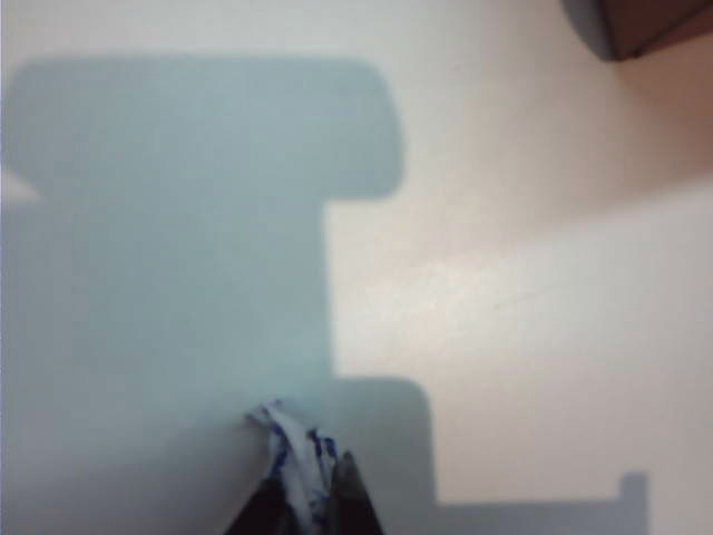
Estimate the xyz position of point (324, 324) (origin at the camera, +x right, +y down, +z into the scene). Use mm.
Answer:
(-9, 12, 112)

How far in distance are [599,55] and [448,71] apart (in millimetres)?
32

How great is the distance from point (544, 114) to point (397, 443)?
79 millimetres

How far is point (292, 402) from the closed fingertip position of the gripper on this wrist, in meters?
0.02

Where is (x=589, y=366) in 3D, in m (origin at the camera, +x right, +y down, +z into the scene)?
(0.050, 0.022, 0.113)

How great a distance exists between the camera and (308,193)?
109 mm

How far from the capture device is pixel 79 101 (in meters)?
0.11

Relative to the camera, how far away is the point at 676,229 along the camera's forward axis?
111 mm

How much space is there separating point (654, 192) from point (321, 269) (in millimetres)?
74

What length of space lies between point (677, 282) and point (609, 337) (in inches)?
0.75

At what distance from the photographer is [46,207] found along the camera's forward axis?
0.11 meters

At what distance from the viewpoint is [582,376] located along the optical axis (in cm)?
11.3

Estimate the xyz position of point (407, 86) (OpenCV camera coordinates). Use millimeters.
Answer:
(9, -39, 107)

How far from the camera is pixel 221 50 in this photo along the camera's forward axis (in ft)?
0.35

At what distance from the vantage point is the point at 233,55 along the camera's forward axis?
0.349 feet

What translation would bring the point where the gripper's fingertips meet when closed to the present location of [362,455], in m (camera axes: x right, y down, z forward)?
(0.008, 0.004, 0.019)

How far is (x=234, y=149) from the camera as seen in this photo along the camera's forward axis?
0.11m

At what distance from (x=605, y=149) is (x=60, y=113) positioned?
0.380 ft

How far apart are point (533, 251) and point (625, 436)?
47 mm

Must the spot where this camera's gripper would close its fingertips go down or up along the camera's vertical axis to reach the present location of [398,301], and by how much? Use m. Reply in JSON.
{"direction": "up", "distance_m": 0.031}

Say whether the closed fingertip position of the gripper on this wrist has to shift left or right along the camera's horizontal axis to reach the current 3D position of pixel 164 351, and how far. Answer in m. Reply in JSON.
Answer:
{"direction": "left", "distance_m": 0.035}

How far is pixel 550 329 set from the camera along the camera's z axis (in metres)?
0.11
